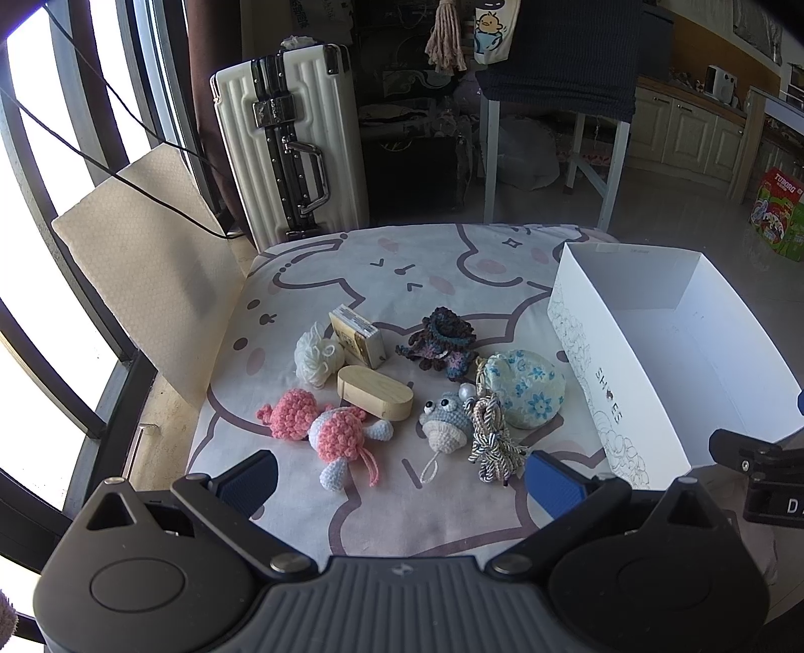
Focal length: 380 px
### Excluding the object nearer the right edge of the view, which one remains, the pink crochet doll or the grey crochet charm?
the pink crochet doll

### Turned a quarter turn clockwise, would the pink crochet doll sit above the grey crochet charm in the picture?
yes

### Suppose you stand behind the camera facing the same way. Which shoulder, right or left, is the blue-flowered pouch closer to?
right

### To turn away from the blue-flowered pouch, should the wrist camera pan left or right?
left

